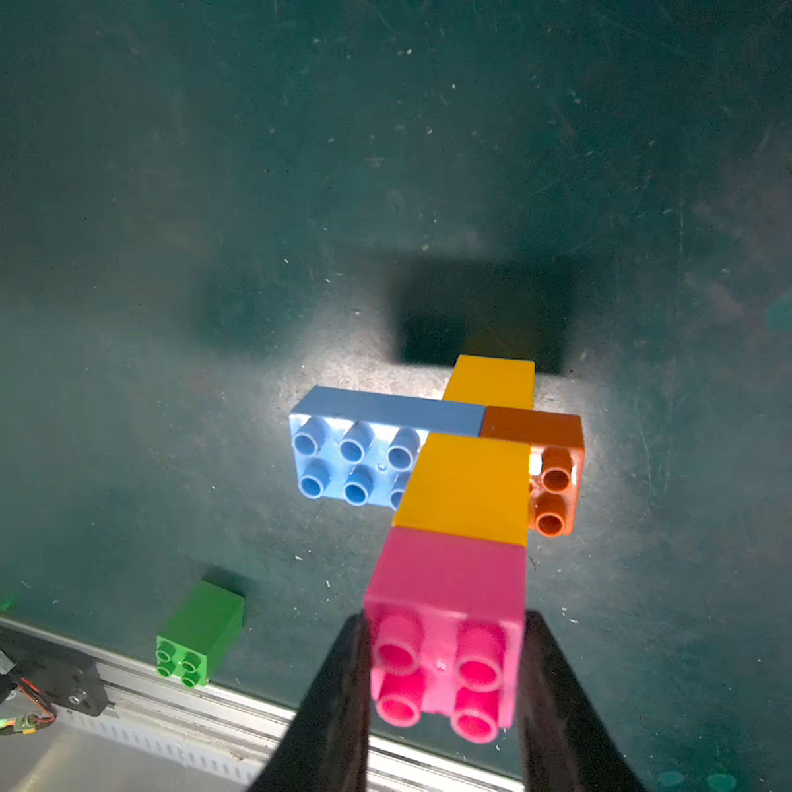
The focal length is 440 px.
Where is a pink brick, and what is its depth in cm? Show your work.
Location: (446, 587)
Edge pixels: (370, 626), (521, 644)
Span in pixels = √((521 − 370)² + (644 − 626)²) = 152 px
Physical span ≈ 3.0 cm
Depth = focal length × physical span / span in pixels = 440 × 3.0 / 152 = 8.7 cm
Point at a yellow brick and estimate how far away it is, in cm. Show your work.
Location: (468, 482)
Edge pixels: (410, 477), (527, 495)
Span in pixels = √((527 − 410)² + (495 − 477)²) = 118 px
Physical span ≈ 3.0 cm
Depth = focal length × physical span / span in pixels = 440 × 3.0 / 118 = 11.2 cm
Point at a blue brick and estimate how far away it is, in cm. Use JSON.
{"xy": [358, 435], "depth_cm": 14.0}
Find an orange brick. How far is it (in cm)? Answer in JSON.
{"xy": [552, 433], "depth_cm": 13.6}
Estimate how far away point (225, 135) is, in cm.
17.4
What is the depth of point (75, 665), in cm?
35.5
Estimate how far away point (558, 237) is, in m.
0.163
